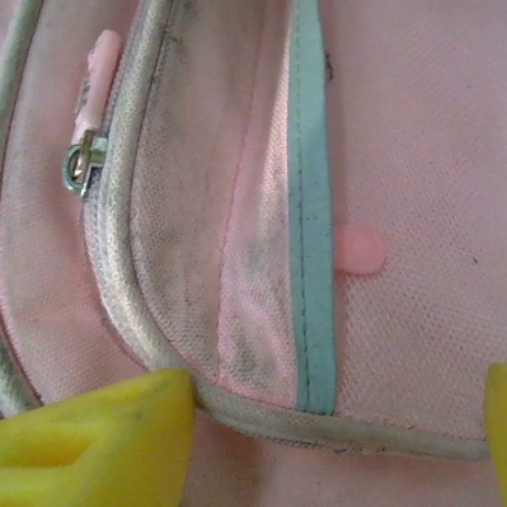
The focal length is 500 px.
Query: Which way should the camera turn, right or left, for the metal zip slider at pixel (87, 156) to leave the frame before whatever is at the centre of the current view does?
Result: right
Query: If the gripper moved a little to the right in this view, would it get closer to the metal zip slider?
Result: no
